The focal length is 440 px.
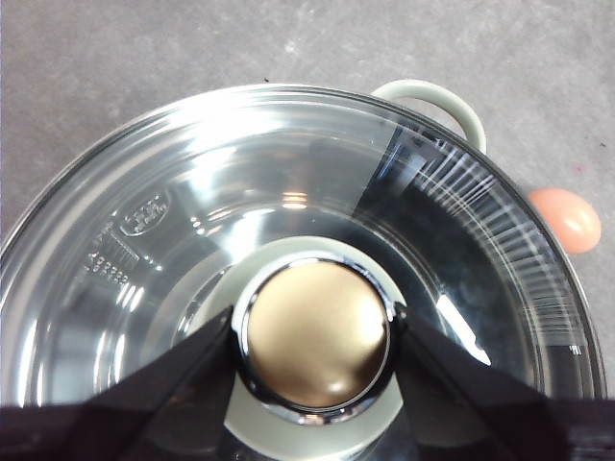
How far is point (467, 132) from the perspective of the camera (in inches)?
9.28

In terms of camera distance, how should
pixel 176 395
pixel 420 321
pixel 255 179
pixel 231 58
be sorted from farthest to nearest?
pixel 231 58
pixel 255 179
pixel 420 321
pixel 176 395

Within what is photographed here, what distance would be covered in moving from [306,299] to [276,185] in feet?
0.408

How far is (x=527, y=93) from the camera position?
0.393 metres

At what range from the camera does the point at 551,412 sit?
7.0cm

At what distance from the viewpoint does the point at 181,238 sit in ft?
0.743

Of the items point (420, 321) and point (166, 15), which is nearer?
point (420, 321)

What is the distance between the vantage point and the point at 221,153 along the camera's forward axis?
213 mm

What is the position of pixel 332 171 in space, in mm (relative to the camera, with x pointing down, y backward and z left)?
(-32, -231, -9)

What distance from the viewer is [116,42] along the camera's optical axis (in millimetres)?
366

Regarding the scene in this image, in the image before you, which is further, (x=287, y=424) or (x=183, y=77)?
(x=183, y=77)

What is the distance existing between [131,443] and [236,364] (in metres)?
0.037

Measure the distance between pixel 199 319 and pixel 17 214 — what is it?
24.0 centimetres

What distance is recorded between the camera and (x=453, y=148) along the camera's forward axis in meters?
0.210

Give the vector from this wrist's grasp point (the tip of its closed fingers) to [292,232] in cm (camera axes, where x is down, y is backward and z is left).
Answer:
(-2.6, -11.4, 1.2)

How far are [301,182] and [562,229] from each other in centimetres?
21.3

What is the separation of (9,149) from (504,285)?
1.159 feet

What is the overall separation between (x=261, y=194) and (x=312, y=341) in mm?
132

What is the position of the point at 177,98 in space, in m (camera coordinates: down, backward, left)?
(-0.108, -0.355, 0.111)

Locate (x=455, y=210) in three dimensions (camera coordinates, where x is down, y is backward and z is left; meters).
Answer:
(-0.010, -0.220, -0.071)

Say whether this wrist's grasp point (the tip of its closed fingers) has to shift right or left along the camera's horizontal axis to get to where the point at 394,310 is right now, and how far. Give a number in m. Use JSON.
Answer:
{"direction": "right", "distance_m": 0.023}

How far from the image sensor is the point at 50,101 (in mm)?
344

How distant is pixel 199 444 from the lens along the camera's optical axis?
0.107 metres

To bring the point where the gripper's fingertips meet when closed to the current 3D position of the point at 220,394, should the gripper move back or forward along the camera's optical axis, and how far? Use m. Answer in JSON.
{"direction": "back", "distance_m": 0.019}

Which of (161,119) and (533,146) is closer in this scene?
(161,119)

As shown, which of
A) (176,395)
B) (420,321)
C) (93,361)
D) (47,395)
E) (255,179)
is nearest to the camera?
(176,395)

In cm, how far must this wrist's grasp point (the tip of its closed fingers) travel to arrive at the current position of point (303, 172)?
11.4
